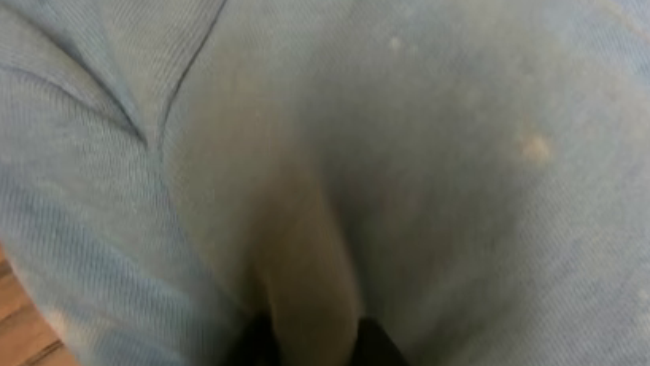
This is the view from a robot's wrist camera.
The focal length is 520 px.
1. Taking depth into account, what's the distance between the spot at (647, 303) and the spot at (623, 153) (centimetres)? Just the number.
3.0
2. What's the camera's distance to the spot at (530, 166) (centimetres)? Just the number.
10.6
3. please estimate depth for the spot at (115, 182)
Report lengths in centimetres. Just the number.
10.2
4. Looking at this photo, what's the depth of the spot at (94, 239) (centimetres)? Just the number.
10.2
